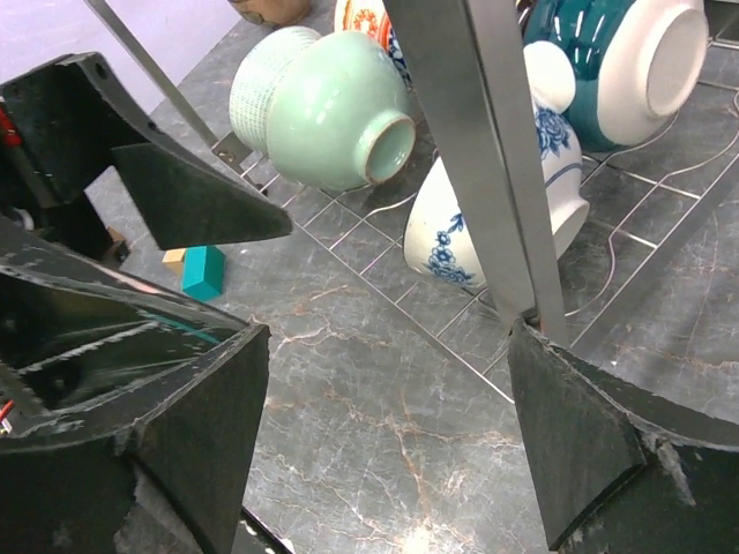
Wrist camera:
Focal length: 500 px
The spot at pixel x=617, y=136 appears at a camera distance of 27.6cm.
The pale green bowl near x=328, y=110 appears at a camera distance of 32.3cm.
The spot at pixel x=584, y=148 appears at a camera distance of 29.4cm.
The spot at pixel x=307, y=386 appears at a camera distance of 36.6cm.
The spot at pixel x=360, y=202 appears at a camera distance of 44.9cm.
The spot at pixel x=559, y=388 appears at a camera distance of 10.1cm.
